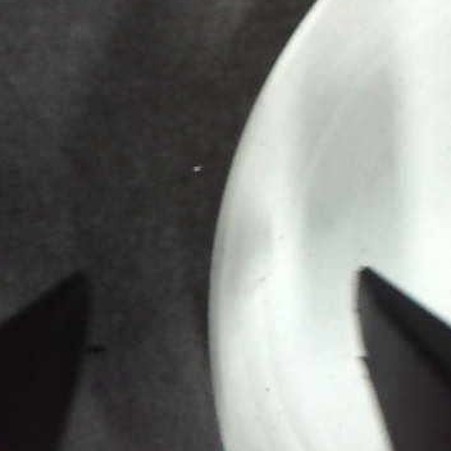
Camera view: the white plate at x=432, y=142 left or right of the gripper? Right.
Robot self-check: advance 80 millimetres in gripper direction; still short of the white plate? Nope.
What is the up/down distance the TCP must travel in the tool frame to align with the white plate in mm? Up 20 millimetres.
